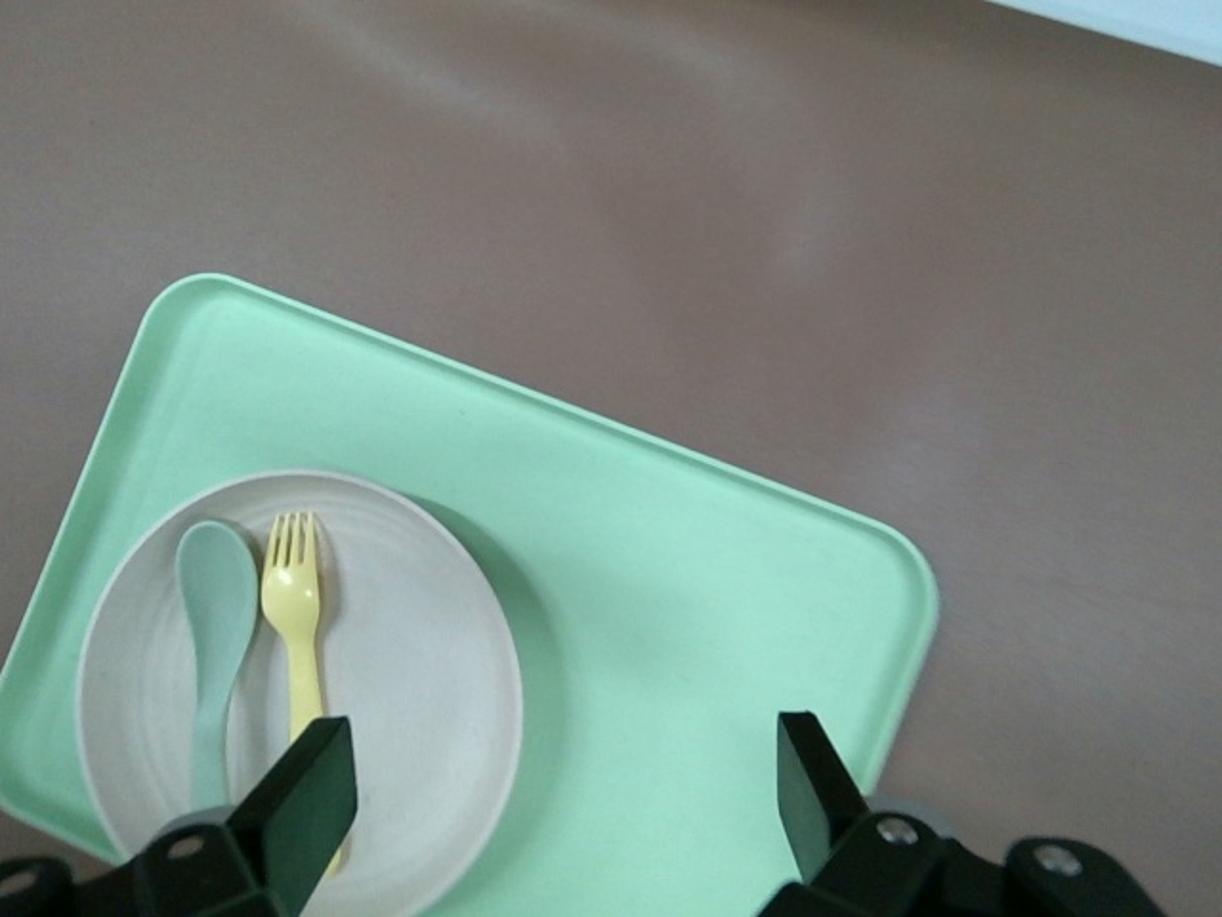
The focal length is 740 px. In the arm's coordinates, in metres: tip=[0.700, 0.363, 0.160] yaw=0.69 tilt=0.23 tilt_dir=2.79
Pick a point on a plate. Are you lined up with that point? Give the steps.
Plate: pixel (417, 660)
Going straight down, the gripper lands at: (631, 627)
Error right in the picture ≈ -0.096 m
Error up in the picture ≈ -0.014 m
Picture right, in the arm's axes = (cos(yaw), sin(yaw)) = (cos(0.69), sin(0.69)) = (0.771, 0.637)
Picture up, in the arm's axes = (-sin(yaw), cos(yaw)) = (-0.637, 0.771)
Move = error right × picture right + error up × picture up = -0.096 × (0.771, 0.637) + (-0.014) × (-0.637, 0.771) = (-0.065, -0.072) m
New position = tip + move = (0.700, 0.363) + (-0.065, -0.072) = (0.635, 0.291) m
Length of the move = √((-0.065)² + (-0.072)²) = 0.097 m
Lined up (within 0.02 m)? 0.097 ≥ 0.02, so no
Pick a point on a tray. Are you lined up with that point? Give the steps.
Tray: pixel (684, 597)
Going straight down, the gripper lands at: (631, 627)
Error right in the picture ≈ 0.024 m
Error up in the picture ≈ 0.013 m
Picture right, in the arm's axes = (cos(yaw), sin(yaw)) = (cos(0.69), sin(0.69)) = (0.771, 0.637)
Picture up, in the arm's axes = (-sin(yaw), cos(yaw)) = (-0.637, 0.771)
Move = error right × picture right + error up × picture up = 0.024 × (0.771, 0.637) + 0.013 × (-0.637, 0.771) = (0.010, 0.025) m
New position = tip + move = (0.700, 0.363) + (0.010, 0.025) = (0.710, 0.388) m
Length of the move = √(0.010² + 0.025²) = 0.027 m
Lined up (within 0.02 m)? 0.027 ≥ 0.02, so no
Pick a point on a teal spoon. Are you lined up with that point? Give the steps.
Teal spoon: pixel (218, 581)
Going straight down, the gripper lands at: (631, 627)
Error right in the picture ≈ -0.183 m
Error up in the picture ≈ 0.022 m
Picture right, in the arm's axes = (cos(yaw), sin(yaw)) = (cos(0.69), sin(0.69)) = (0.771, 0.637)
Picture up, in the arm's axes = (-sin(yaw), cos(yaw)) = (-0.637, 0.771)
Move = error right × picture right + error up × picture up = -0.183 × (0.771, 0.637) + 0.022 × (-0.637, 0.771) = (-0.155, -0.100) m
New position = tip + move = (0.700, 0.363) + (-0.155, -0.100) = (0.545, 0.263) m
Length of the move = √((-0.155)² + (-0.100)²) = 0.184 m
Lined up (within 0.02 m)? 0.184 ≥ 0.02, so no
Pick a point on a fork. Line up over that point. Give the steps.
Fork: pixel (291, 564)
Going straight down, the gripper lands at: (631, 627)
Error right in the picture ≈ -0.151 m
Error up in the picture ≈ 0.029 m
Picture right, in the arm's axes = (cos(yaw), sin(yaw)) = (cos(0.69), sin(0.69)) = (0.771, 0.637)
Picture up, in the arm's axes = (-sin(yaw), cos(yaw)) = (-0.637, 0.771)
Move = error right × picture right + error up × picture up = -0.151 × (0.771, 0.637) + 0.029 × (-0.637, 0.771) = (-0.135, -0.074) m
New position = tip + move = (0.700, 0.363) + (-0.135, -0.074) = (0.565, 0.289) m
Length of the move = √((-0.135)² + (-0.074)²) = 0.154 m
Lined up already (within 0.02 m)? 0.154 ≥ 0.02, so no
